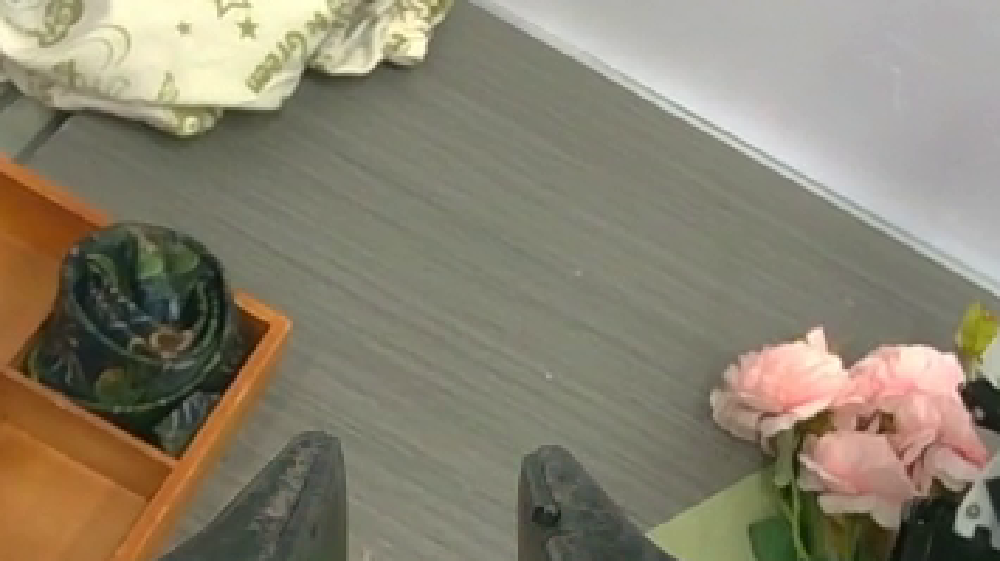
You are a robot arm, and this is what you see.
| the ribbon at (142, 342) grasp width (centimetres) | 8 |
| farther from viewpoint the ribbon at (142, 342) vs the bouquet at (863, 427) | bouquet |
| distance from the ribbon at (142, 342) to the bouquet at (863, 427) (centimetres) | 34 |
